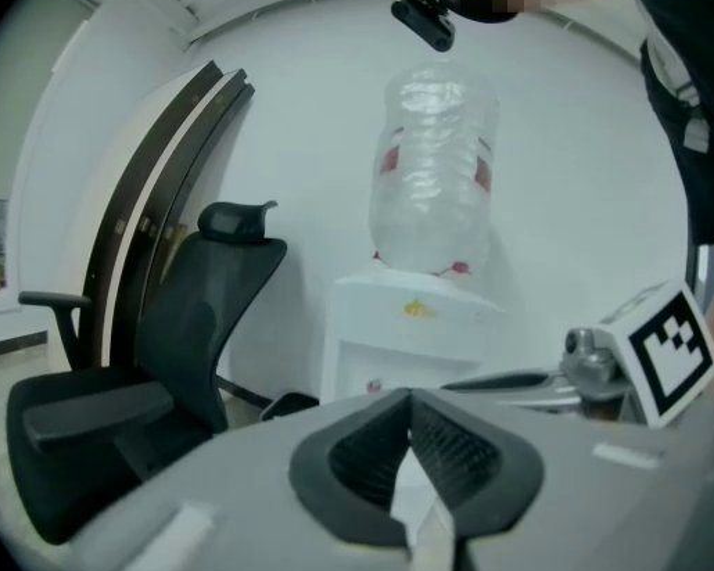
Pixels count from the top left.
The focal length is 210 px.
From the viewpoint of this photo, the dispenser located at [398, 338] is 31 cm away.
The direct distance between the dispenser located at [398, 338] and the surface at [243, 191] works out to 101 cm.
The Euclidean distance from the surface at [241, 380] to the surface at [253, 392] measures 9 cm.
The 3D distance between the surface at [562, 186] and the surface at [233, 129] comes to 160 cm.
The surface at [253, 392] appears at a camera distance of 97 cm.
